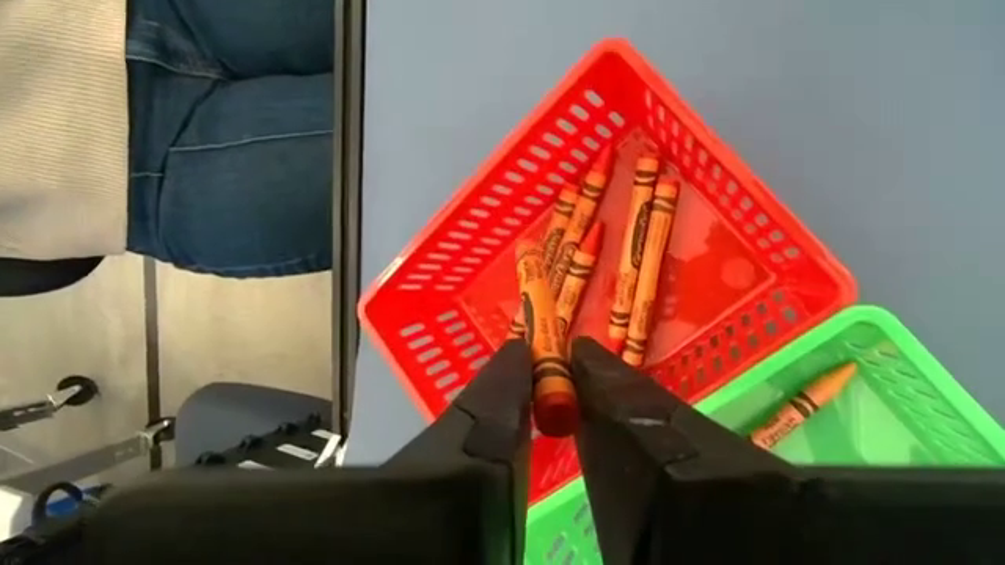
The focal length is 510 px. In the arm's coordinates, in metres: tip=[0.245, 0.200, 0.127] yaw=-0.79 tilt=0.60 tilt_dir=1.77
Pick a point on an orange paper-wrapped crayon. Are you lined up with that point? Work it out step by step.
Orange paper-wrapped crayon: at (556, 402)
Spot straight below the gripper: (550, 366)
Offset right in the picture ≈ 0.009 m
Offset up in the picture ≈ -0.002 m
Picture right, in the arm's axes = (cos(yaw), sin(yaw)) = (cos(-0.79), sin(-0.79)) = (0.704, -0.710)
Picture up, in the arm's axes = (-sin(yaw), cos(yaw)) = (0.710, 0.704)
Move = offset right × picture right + offset up × picture up = 0.009 × (0.704, -0.710) + (-0.002) × (0.710, 0.704) = (0.005, -0.008) m
Target = tip + move = (0.245, 0.200) + (0.005, -0.008) = (0.250, 0.192) m
Distance to move = √(0.005² + (-0.008)²) = 0.009 m
Lined up (within 0.02 m)? 0.009 < 0.02, so yes
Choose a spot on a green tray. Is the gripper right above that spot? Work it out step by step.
Green tray: at (902, 418)
Spot straight below the gripper: (550, 366)
Offset right in the picture ≈ 0.081 m
Offset up in the picture ≈ -0.034 m
Picture right, in the arm's axes = (cos(yaw), sin(yaw)) = (cos(-0.79), sin(-0.79)) = (0.704, -0.710)
Picture up, in the arm's axes = (-sin(yaw), cos(yaw)) = (0.710, 0.704)
Move = offset right × picture right + offset up × picture up = 0.081 × (0.704, -0.710) + (-0.034) × (0.710, 0.704) = (0.033, -0.081) m
Target = tip + move = (0.245, 0.200) + (0.033, -0.081) = (0.278, 0.119) m
Distance to move = √(0.033² + (-0.081)²) = 0.087 m
Lined up (within 0.02 m)? 0.087 ≥ 0.02, so no
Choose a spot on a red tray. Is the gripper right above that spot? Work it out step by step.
Red tray: at (756, 281)
Spot straight below the gripper: (550, 366)
Offset right in the picture ≈ 0.032 m
Offset up in the picture ≈ 0.014 m
Picture right, in the arm's axes = (cos(yaw), sin(yaw)) = (cos(-0.79), sin(-0.79)) = (0.704, -0.710)
Picture up, in the arm's axes = (-sin(yaw), cos(yaw)) = (0.710, 0.704)
Move = offset right × picture right + offset up × picture up = 0.032 × (0.704, -0.710) + 0.014 × (0.710, 0.704) = (0.032, -0.013) m
Target = tip + move = (0.245, 0.200) + (0.032, -0.013) = (0.277, 0.187) m
Distance to move = √(0.032² + (-0.013)²) = 0.035 m
Lined up (within 0.02 m)? 0.035 ≥ 0.02, so no
